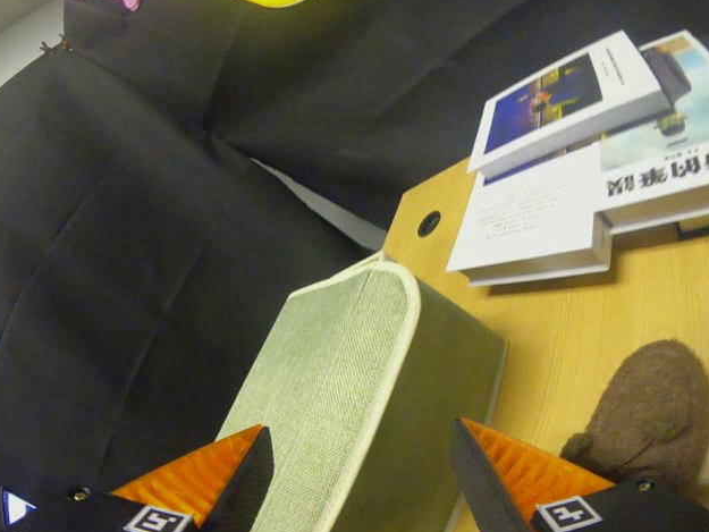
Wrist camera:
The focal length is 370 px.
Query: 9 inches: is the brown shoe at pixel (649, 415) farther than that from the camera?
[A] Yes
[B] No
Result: B
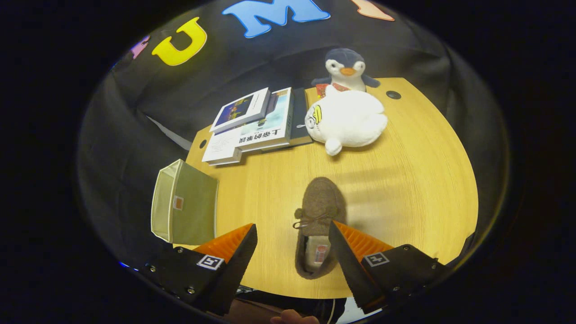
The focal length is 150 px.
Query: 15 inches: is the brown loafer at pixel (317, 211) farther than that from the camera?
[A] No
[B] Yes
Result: A
